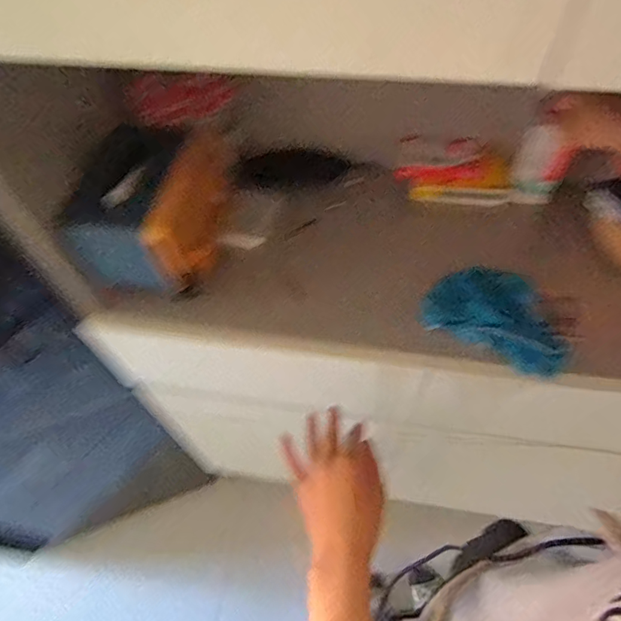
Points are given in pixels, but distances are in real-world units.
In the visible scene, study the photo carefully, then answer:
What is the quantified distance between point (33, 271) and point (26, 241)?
47mm

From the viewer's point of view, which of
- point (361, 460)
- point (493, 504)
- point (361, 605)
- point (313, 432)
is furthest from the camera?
point (493, 504)

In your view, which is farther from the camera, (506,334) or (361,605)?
(506,334)

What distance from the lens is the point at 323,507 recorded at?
40.5 centimetres

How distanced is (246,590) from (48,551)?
52.0 centimetres

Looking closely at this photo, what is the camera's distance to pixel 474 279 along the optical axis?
56.0 centimetres

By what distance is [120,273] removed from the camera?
56.6 cm

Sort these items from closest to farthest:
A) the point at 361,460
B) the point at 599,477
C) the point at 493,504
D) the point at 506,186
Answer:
the point at 361,460
the point at 506,186
the point at 599,477
the point at 493,504

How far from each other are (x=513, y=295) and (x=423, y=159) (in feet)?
0.784

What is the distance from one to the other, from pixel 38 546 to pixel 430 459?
0.970 metres

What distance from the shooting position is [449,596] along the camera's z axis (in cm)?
38.3

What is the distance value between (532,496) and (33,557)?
46.48 inches

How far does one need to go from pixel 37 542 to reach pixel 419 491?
92.9 centimetres

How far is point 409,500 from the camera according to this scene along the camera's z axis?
1.105m

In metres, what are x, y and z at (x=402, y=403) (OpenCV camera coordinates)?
(0.230, 0.233, 1.144)

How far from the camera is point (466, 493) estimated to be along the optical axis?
1.077 m

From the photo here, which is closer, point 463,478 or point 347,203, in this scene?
point 347,203

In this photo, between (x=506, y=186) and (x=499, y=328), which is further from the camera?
(x=506, y=186)

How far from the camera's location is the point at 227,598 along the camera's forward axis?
126.0cm

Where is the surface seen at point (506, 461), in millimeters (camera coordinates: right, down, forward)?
(450, 347, 1048)

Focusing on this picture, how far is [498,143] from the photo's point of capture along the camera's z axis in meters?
0.614

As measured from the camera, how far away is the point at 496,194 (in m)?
0.635

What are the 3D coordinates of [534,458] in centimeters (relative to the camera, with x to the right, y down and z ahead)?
(49.9, 33.0, 101.8)
